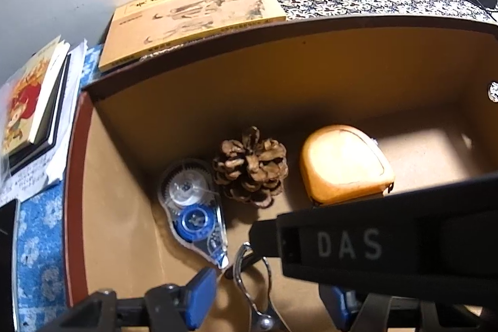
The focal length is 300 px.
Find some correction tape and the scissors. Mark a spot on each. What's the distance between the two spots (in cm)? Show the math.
Correction tape: pixel (187, 193), depth ~ 20.5 cm
Scissors: pixel (267, 321), depth ~ 17.0 cm
Offset across the image ~ 9.8 cm
Depth offset = 20.5 - 17.0 = 3.5 cm
Distance = sqrt(offset across the image**2 + depth offset**2) = sqrt(9.8**2 + 3.5**2) = 10.4 cm
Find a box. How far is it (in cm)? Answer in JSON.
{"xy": [454, 102], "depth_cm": 24.1}
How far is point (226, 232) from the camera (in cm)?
20.3
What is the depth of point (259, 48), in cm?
15.0
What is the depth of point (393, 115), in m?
0.239
